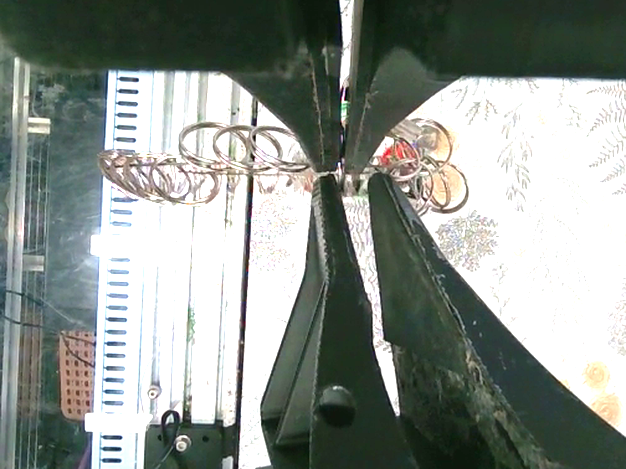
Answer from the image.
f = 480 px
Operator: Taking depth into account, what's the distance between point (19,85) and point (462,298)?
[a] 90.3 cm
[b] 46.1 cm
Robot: b
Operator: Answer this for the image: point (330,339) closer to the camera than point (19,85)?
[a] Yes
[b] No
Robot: a
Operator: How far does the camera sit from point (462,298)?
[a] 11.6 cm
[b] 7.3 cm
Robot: a
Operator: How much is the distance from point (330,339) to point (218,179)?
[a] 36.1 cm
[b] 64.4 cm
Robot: a
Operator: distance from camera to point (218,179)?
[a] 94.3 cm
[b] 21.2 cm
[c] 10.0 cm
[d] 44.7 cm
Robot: d
